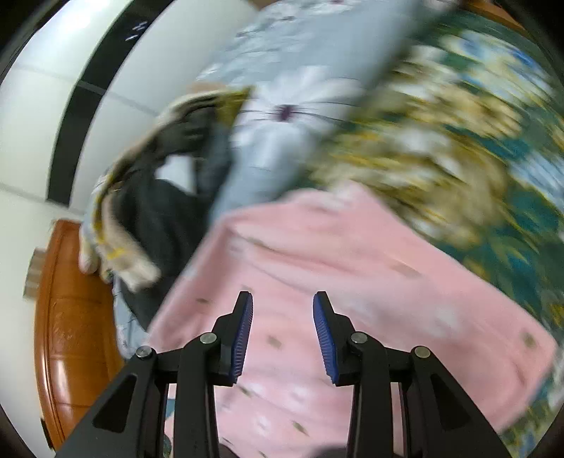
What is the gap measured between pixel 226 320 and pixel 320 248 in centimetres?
14.5

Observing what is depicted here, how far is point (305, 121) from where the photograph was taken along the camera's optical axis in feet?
0.848

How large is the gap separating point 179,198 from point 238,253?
128 mm

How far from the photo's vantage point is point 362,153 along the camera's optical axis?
24.6 centimetres

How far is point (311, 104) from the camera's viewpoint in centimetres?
25.2

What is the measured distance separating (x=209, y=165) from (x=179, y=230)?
0.375 ft

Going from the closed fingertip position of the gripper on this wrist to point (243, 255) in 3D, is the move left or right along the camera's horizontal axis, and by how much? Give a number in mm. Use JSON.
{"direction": "left", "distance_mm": 52}

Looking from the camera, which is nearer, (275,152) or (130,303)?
(275,152)

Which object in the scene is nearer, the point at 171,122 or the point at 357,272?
the point at 357,272

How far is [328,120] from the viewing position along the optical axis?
0.253m

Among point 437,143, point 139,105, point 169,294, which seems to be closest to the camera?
point 437,143

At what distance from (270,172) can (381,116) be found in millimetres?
176

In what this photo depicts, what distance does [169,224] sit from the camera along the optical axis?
0.976 ft

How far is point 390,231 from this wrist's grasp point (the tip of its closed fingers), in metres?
0.122

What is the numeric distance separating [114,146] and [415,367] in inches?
67.71

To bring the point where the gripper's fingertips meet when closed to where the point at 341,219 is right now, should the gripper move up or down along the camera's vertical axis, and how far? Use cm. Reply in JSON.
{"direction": "up", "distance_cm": 6.0}

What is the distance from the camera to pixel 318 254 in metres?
0.217

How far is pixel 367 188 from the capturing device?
233 millimetres

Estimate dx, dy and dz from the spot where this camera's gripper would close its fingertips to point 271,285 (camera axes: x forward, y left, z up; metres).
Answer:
(0.120, 0.013, -0.014)

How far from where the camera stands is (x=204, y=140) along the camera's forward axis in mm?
325

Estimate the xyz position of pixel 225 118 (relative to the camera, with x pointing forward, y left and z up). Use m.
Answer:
(0.342, 0.103, 0.227)

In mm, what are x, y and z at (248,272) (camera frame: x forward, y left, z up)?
(274, 42, -39)

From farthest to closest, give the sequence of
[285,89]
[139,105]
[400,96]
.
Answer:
1. [139,105]
2. [285,89]
3. [400,96]

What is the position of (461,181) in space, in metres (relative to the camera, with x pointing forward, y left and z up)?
(0.159, -0.187, 0.063)

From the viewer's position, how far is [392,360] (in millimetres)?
65

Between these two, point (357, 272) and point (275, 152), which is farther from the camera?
point (275, 152)

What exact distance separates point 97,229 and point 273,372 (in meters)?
0.421
